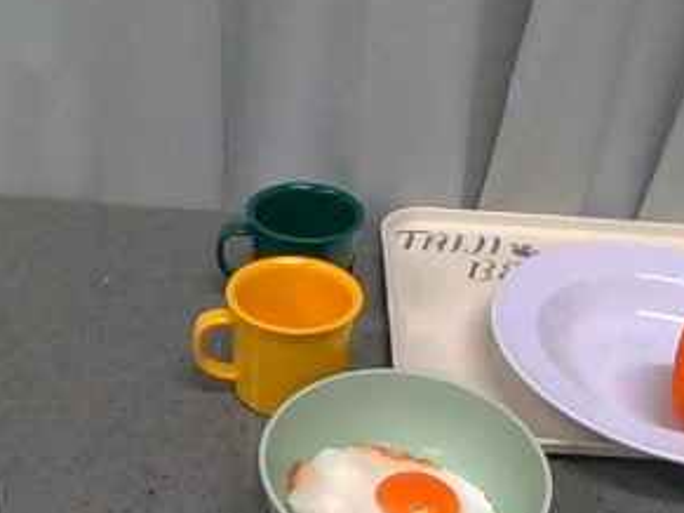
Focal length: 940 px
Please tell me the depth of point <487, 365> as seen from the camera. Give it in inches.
~23.7 in
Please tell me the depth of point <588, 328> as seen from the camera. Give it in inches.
~25.4 in
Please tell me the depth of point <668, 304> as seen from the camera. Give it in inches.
~26.3 in
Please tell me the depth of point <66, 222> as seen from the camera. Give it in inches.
~28.7 in
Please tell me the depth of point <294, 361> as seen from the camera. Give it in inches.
~20.2 in
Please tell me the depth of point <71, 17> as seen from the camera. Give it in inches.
~26.7 in
